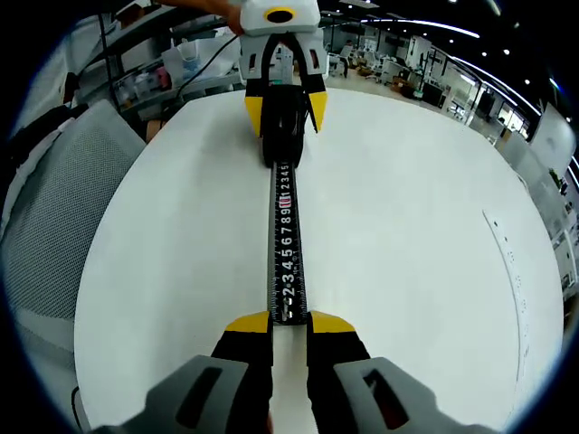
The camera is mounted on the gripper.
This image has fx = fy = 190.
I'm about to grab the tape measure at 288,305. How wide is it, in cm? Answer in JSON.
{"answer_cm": 2}
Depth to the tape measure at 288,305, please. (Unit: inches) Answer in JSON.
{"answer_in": 5}
